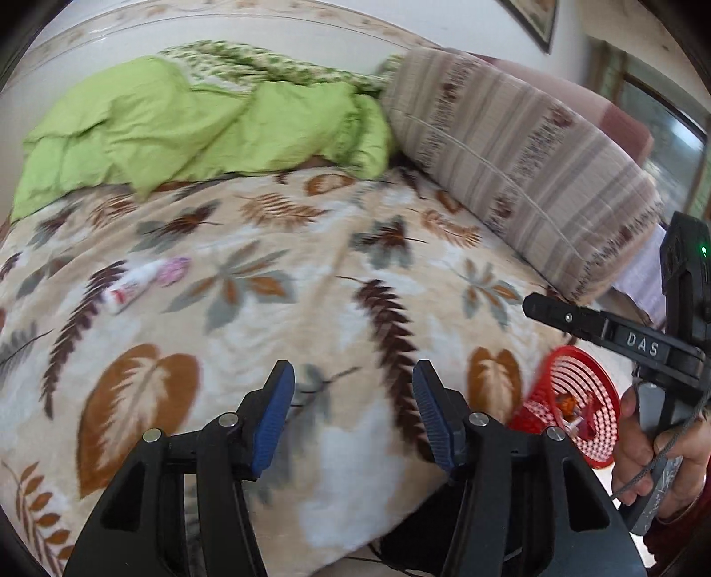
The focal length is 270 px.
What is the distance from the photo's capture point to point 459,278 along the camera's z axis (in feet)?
1.340

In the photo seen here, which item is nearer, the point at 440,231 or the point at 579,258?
the point at 579,258

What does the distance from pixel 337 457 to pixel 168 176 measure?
584 millimetres

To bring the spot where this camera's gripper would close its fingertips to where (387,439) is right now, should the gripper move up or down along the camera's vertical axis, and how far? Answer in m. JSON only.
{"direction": "down", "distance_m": 0.088}

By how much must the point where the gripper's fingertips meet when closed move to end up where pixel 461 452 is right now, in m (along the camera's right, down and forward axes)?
(0.032, 0.011, -0.064)

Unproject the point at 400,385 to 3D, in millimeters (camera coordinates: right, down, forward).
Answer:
(44, 86, 250)

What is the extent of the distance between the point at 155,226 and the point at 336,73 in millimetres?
682

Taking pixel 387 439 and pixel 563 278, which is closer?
pixel 387 439

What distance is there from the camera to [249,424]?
0.074 metres

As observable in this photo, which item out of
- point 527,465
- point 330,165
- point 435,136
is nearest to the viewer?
point 527,465

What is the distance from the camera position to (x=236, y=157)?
0.534m

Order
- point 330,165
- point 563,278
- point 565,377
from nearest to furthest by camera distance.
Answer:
1. point 565,377
2. point 563,278
3. point 330,165

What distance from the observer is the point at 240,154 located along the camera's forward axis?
1.758 ft

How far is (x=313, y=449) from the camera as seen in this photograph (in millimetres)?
190

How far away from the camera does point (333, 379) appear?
0.241 meters

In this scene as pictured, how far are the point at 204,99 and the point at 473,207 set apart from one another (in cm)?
70.2

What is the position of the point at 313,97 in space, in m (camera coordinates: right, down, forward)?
(-0.107, -0.525, 0.578)

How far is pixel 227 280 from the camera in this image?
309mm

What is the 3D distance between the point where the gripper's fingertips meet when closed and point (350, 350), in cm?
13.9

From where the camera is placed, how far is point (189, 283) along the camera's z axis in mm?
290

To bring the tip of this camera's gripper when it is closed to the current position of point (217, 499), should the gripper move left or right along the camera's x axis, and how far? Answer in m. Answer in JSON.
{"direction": "left", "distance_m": 0.032}

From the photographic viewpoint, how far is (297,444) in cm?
18.9

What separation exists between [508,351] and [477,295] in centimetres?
10.3

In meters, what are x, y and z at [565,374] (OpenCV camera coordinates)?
(0.360, 0.134, 0.351)

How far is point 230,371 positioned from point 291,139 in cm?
56.3

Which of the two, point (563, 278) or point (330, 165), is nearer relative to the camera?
point (563, 278)

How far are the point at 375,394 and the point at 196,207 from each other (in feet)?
1.392
